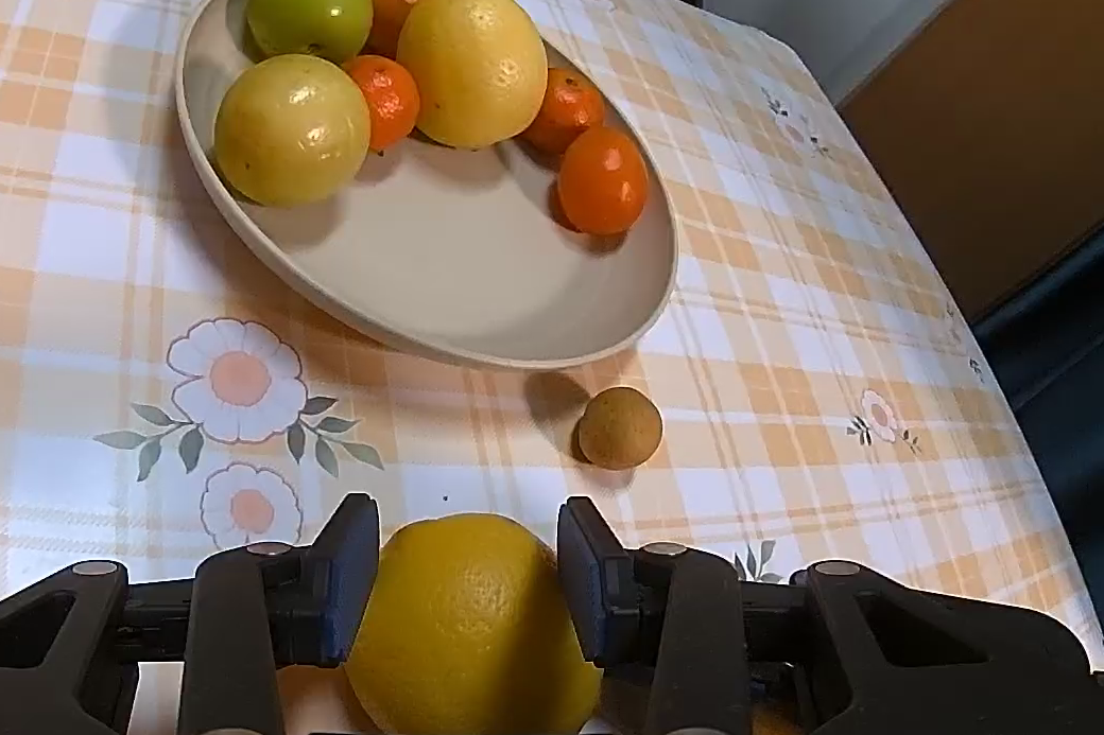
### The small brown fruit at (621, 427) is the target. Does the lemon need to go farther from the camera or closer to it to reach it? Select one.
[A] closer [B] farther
B

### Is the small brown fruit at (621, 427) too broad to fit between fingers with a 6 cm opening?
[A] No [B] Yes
A

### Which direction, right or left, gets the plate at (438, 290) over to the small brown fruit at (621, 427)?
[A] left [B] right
B

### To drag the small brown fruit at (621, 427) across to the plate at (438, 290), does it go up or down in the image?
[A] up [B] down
A

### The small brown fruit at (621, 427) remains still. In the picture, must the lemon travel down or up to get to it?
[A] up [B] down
A

